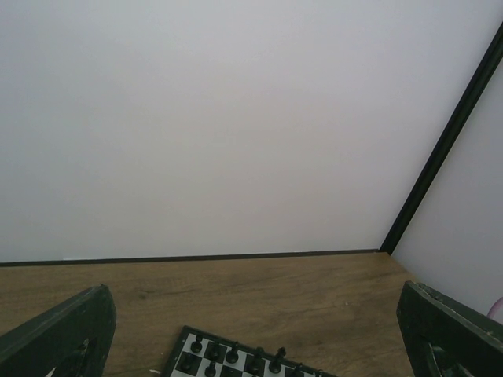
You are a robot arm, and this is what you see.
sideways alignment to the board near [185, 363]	10 cm left
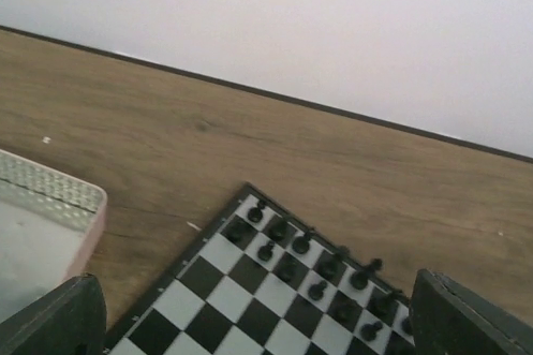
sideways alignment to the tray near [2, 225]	22 cm left
